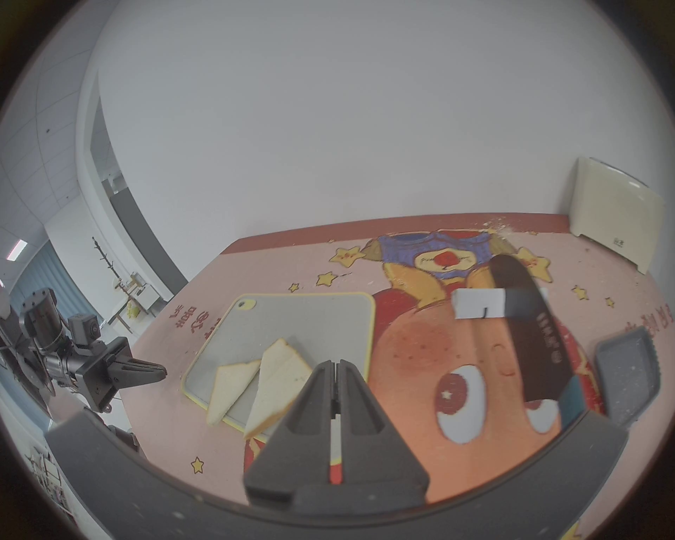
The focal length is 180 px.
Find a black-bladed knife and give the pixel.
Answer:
[523, 338]

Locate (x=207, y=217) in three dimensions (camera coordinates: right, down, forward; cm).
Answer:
(-53.8, -22.0, 65.0)

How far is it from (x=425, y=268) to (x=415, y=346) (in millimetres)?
132

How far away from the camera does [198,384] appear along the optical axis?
18.6 cm

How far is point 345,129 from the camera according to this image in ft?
1.115

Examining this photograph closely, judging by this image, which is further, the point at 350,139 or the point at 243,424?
the point at 350,139

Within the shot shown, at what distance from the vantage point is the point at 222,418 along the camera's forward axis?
0.479 feet

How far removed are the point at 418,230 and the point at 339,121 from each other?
295mm

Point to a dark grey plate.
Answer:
(625, 372)

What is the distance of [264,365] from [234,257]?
43.5cm

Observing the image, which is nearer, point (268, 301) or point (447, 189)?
point (268, 301)

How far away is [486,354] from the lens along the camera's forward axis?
5.39 inches

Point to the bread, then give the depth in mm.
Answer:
[281,379], 166 mm

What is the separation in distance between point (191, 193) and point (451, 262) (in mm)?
917

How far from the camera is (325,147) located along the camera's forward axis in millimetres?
377

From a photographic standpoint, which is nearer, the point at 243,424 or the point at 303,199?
the point at 243,424

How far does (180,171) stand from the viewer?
55.6 centimetres

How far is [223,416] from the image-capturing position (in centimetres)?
14.8

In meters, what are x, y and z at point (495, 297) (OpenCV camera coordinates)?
(0.173, 0.029, 0.159)

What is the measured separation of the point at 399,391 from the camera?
0.142m
